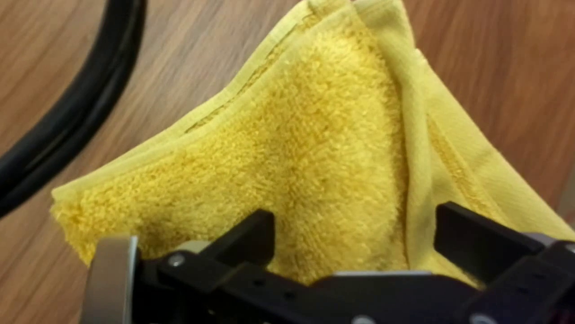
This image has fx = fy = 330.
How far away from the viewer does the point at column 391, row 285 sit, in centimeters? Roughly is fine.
9
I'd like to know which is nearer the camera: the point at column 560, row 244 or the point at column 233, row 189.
point at column 560, row 244
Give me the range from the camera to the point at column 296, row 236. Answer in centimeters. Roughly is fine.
16
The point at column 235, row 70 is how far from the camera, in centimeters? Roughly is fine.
16
